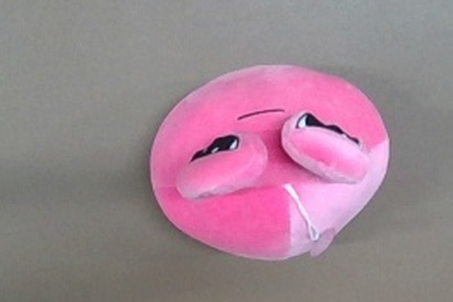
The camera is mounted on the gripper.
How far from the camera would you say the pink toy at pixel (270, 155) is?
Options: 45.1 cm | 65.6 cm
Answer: 45.1 cm
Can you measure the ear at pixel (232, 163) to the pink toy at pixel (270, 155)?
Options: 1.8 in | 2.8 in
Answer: 1.8 in
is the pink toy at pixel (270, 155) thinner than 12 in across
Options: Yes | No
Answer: Yes
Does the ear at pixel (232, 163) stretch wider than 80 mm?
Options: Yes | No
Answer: No
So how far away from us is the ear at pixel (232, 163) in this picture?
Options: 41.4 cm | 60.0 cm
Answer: 41.4 cm
